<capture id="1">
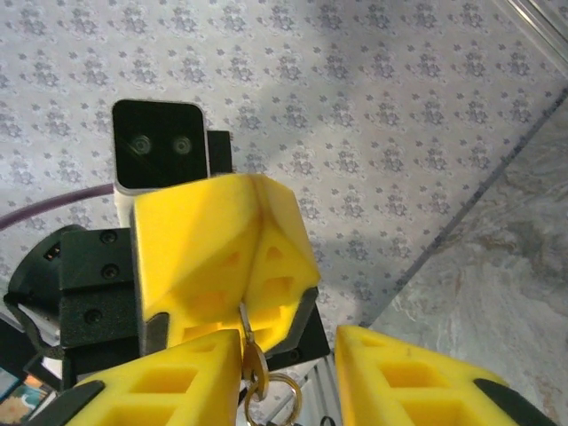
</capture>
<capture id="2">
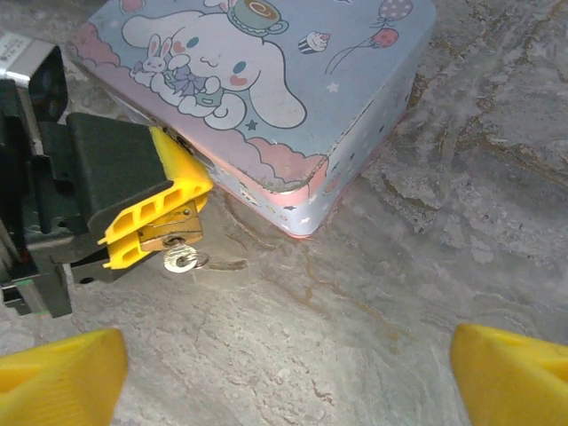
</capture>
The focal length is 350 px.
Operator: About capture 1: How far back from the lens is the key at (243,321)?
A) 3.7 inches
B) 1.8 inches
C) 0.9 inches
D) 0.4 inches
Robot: A)
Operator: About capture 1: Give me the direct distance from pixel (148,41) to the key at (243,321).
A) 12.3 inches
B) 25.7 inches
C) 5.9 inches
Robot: B)
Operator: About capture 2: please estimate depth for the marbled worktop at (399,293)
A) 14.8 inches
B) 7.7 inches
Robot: B)
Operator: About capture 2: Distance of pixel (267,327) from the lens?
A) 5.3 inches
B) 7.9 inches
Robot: B)
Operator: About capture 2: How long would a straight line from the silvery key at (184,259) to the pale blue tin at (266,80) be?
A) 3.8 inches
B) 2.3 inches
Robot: A)
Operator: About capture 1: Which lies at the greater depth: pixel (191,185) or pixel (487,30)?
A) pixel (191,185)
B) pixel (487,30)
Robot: B)
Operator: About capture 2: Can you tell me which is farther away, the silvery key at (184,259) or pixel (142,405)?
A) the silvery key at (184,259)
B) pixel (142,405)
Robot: B)
